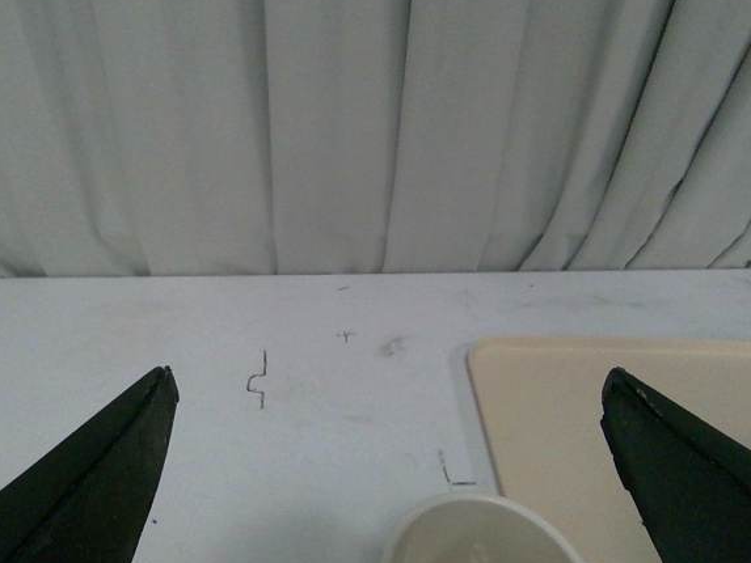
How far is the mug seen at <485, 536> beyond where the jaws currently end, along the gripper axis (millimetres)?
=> 87 millimetres
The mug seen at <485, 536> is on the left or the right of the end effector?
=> right
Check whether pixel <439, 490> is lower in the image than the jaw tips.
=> yes
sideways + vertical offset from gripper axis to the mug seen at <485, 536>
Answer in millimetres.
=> 72 millimetres right; 192 millimetres down
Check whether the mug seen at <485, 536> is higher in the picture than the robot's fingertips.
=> no
